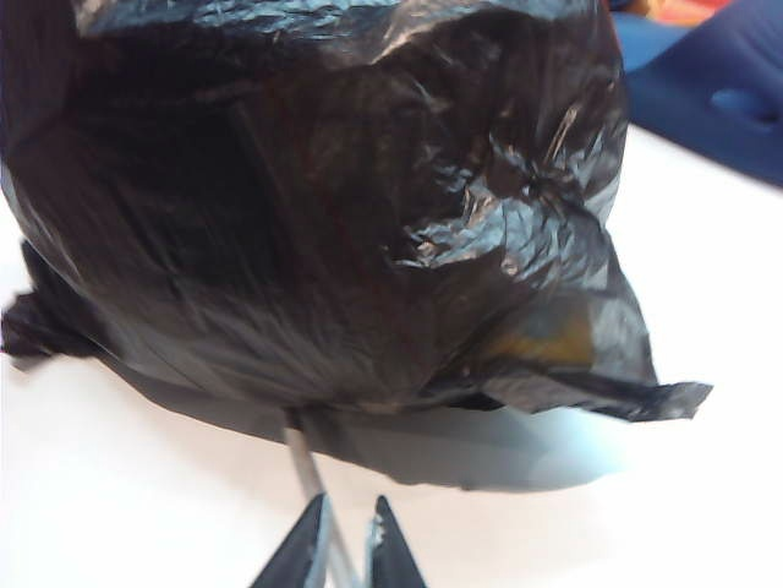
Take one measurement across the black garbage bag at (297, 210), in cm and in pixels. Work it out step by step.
Physical span ≈ 23.3 cm
Opposite edges: (12, 210), (608, 210)
Span in the image = 608 - 12 = 596 px
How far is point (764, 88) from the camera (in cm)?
30.8
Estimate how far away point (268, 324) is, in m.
0.16
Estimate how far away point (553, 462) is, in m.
0.21
